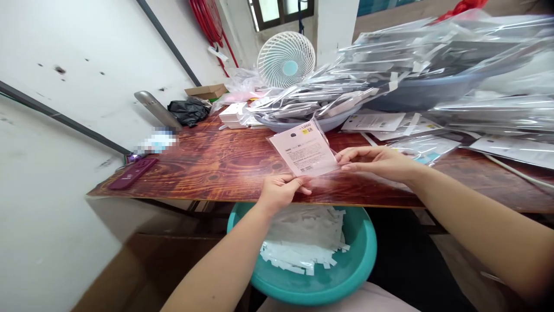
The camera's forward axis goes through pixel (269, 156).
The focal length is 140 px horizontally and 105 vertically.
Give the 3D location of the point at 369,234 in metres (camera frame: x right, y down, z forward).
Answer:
(0.183, 0.191, 0.249)

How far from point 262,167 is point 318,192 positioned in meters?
0.169

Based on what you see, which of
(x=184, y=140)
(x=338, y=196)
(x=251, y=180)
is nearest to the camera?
(x=338, y=196)

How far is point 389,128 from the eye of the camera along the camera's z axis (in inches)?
13.85

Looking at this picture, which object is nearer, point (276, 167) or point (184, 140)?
point (276, 167)

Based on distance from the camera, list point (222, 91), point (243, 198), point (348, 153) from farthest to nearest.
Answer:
point (222, 91)
point (243, 198)
point (348, 153)

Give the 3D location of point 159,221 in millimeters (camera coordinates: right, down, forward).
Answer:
(-565, 438, 686)

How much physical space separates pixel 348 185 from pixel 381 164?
102mm

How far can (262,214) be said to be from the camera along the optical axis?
0.237 m

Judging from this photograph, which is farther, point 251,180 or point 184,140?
point 184,140

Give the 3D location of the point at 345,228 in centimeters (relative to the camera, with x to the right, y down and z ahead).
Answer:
(18.3, 23.7, 33.2)

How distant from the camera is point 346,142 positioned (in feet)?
1.312

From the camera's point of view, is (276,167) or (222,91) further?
(222,91)

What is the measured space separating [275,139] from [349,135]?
0.296 meters

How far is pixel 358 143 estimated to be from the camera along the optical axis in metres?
0.385

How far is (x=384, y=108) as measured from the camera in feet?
1.424

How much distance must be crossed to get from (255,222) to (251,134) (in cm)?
42.4

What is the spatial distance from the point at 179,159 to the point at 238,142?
0.237 meters

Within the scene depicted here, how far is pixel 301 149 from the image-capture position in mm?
251

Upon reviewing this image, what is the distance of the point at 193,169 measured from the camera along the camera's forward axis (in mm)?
449

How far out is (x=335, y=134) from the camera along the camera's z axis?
1.439ft

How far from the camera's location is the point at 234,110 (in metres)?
0.586

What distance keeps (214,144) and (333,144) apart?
0.437m
